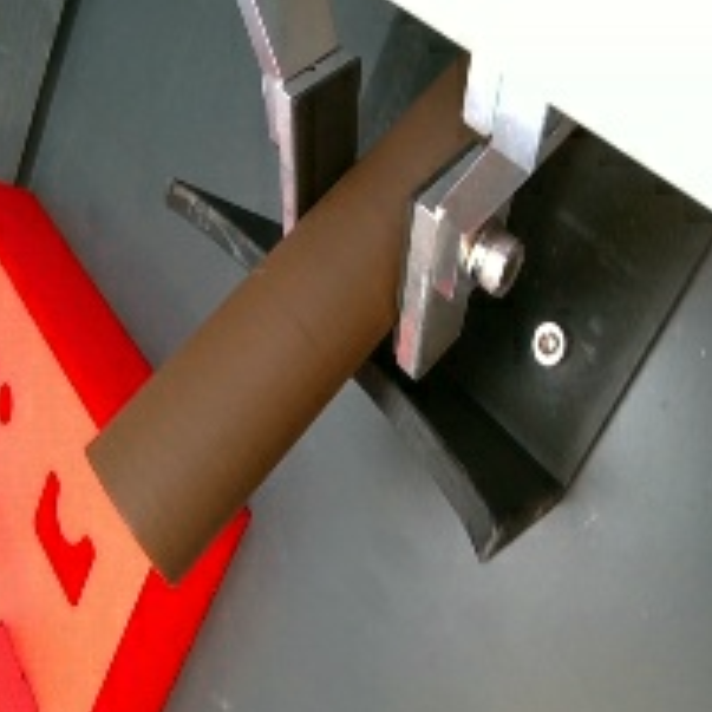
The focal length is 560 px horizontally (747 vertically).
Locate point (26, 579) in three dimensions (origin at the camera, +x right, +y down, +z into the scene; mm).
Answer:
(-151, 77, 243)

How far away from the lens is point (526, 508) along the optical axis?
13.3 cm

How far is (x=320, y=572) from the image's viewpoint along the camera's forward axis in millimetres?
221

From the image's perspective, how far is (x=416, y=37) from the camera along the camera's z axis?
0.661ft

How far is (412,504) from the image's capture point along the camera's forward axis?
0.662 ft

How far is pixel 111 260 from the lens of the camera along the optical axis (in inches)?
11.70

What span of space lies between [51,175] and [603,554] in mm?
331

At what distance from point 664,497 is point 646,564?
0.62 inches

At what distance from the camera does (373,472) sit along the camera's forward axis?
210 millimetres

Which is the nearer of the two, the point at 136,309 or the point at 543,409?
the point at 543,409

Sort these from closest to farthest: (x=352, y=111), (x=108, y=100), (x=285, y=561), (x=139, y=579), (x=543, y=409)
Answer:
(x=352, y=111) → (x=543, y=409) → (x=139, y=579) → (x=285, y=561) → (x=108, y=100)

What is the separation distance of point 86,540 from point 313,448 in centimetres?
11.9

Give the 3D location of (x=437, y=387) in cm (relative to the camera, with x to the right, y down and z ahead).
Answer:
(2.4, 0.7, 16.6)

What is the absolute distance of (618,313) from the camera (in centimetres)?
16.4

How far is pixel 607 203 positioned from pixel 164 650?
0.218 meters

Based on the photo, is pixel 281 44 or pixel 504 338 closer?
pixel 281 44

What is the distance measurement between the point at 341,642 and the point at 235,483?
123 mm

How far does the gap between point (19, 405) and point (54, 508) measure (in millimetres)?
40

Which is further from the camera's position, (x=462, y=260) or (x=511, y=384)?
(x=511, y=384)

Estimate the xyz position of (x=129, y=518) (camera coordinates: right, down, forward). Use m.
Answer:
(-0.044, 0.024, 0.104)

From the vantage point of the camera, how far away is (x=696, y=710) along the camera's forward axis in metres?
0.155

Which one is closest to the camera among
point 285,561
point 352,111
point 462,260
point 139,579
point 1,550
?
point 462,260

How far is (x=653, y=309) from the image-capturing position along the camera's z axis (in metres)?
0.160
